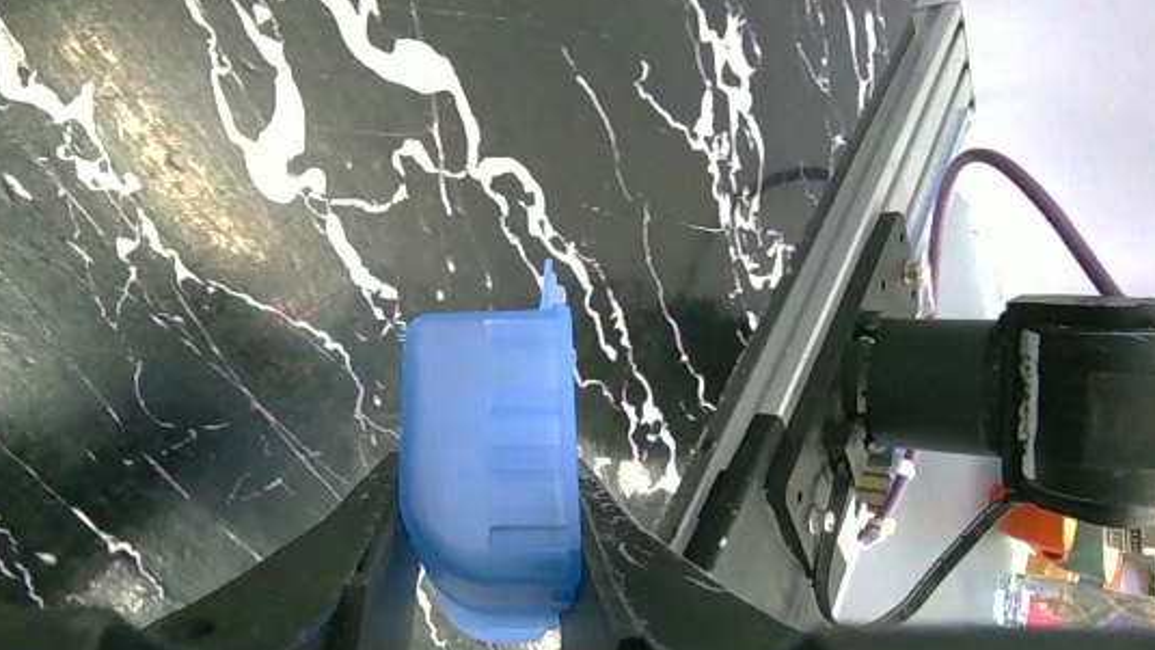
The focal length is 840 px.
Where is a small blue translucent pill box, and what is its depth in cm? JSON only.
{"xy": [488, 426], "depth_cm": 10.8}
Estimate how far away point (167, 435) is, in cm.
15.4
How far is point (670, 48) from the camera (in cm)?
28.3
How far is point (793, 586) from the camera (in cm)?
37.6
